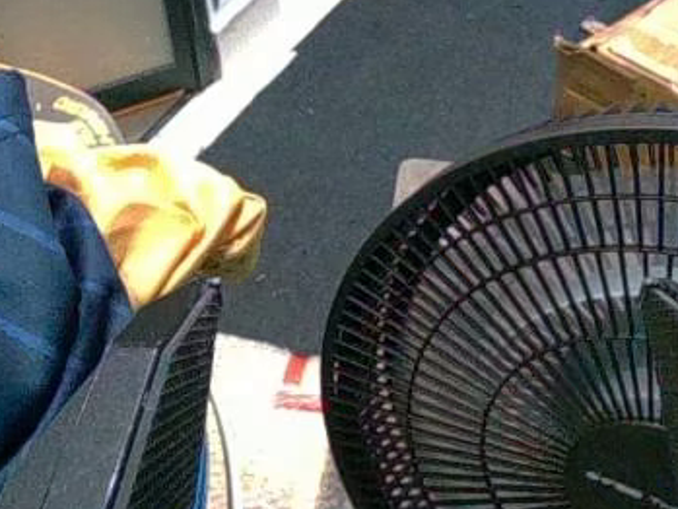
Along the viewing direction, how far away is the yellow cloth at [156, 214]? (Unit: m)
0.312 m

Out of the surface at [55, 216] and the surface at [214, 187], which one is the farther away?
the surface at [214, 187]

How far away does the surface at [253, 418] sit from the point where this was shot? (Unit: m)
0.665 m

